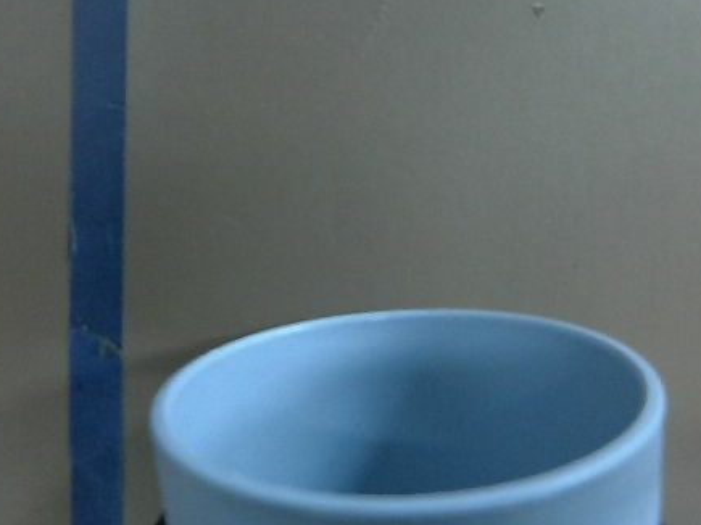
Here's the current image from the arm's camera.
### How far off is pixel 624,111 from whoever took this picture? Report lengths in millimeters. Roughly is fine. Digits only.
176

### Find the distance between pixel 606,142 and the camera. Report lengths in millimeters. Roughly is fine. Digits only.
175

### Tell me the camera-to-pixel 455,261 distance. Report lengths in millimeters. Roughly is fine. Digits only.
167

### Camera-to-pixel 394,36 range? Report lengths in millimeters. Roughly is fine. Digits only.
156

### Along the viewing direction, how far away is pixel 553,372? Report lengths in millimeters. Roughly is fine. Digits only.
174

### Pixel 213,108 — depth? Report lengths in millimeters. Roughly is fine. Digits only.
147

